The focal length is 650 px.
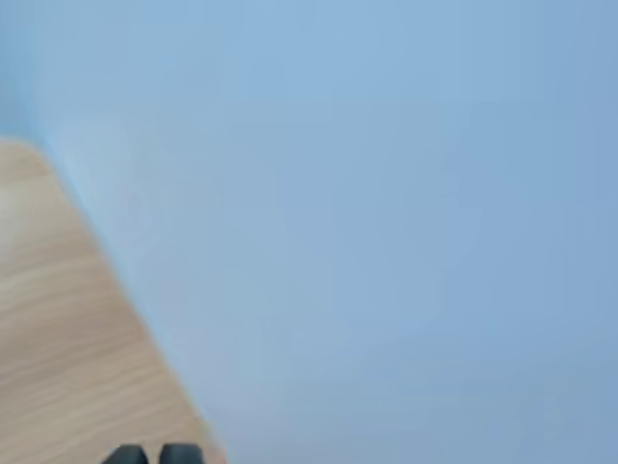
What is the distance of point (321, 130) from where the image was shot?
0.244 m

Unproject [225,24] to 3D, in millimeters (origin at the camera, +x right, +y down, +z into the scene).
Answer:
(-35, -84, 269)

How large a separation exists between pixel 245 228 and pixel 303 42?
0.309 feet

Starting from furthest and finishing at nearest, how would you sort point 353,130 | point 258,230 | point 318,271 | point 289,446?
point 289,446, point 258,230, point 318,271, point 353,130

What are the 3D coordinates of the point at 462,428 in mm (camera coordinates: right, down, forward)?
(54, 70, 230)

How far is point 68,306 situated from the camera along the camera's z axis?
431mm

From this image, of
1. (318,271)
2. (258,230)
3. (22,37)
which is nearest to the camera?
(318,271)

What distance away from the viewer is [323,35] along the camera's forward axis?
0.230 m

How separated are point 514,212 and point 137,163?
9.24 inches

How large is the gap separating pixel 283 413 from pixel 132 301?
6.23 inches

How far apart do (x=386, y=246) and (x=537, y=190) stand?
0.062m

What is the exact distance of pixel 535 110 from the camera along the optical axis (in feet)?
0.594

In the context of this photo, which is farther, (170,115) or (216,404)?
(216,404)

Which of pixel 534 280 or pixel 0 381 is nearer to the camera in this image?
pixel 534 280

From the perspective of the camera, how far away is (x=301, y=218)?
26.7 cm

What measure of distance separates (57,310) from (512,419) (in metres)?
0.321

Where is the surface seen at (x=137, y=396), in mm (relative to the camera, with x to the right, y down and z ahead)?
(-112, 108, 405)

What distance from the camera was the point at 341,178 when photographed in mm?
243

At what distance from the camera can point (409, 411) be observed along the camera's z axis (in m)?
0.248

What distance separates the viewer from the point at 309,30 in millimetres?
234

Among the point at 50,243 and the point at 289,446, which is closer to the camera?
the point at 289,446

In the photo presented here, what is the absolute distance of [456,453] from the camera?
0.235 m

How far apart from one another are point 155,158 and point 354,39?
160 millimetres
